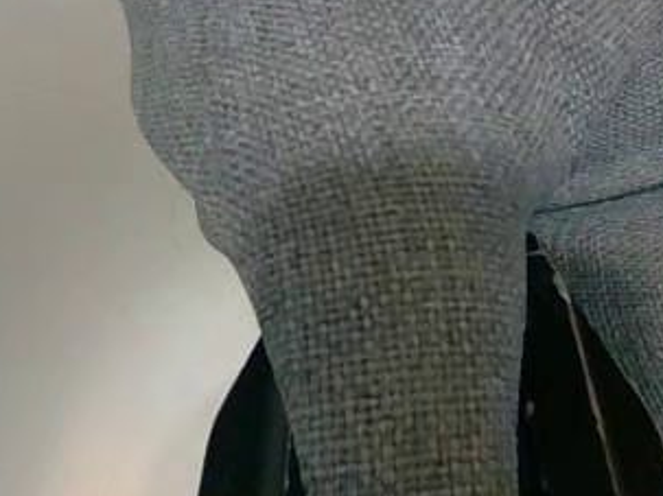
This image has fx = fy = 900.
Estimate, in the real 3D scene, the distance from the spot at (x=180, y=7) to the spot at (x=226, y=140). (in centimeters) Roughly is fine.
2 cm.
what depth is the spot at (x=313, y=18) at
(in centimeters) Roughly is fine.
8 cm.
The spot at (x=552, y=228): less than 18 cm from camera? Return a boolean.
True
